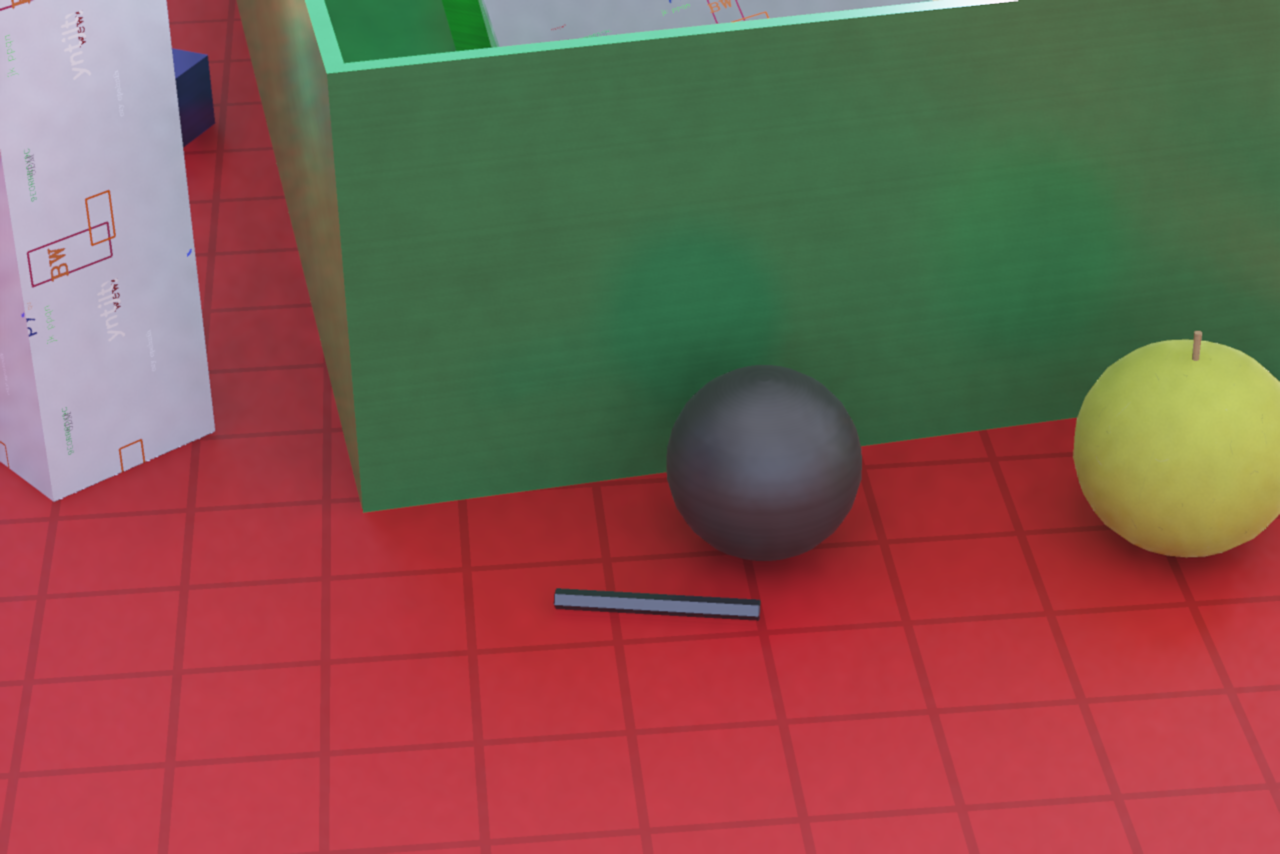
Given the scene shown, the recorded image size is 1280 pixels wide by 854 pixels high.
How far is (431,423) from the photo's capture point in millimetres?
983

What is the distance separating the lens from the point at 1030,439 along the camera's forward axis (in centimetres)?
103.0

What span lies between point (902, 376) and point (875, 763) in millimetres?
190

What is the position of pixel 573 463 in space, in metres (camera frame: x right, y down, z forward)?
(-0.024, 0.013, 1.005)

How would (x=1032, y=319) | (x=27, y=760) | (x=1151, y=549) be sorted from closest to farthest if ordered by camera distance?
(x=27, y=760), (x=1151, y=549), (x=1032, y=319)

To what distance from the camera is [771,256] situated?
97.8 centimetres

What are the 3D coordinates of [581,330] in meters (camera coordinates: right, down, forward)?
(-0.020, -0.034, 0.977)

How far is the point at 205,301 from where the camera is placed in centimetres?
112.9

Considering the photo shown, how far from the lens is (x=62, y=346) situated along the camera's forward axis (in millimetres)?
980

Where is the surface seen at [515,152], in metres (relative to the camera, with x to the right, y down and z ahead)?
(-0.041, -0.091, 0.936)

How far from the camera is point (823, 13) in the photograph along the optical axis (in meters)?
0.94

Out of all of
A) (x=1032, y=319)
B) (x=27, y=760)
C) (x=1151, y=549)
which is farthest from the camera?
(x=1032, y=319)

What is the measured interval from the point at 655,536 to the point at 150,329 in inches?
7.70

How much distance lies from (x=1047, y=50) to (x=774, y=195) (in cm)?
10.5

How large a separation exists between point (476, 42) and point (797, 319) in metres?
0.18

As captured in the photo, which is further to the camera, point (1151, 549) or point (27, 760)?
point (1151, 549)

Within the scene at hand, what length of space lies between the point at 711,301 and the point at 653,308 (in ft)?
0.07

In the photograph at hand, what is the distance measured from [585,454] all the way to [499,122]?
136mm

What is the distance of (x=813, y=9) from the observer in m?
0.96

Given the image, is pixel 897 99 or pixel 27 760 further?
pixel 897 99

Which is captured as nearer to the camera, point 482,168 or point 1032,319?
point 482,168

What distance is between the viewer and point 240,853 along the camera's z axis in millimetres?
841

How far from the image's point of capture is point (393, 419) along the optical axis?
0.98m
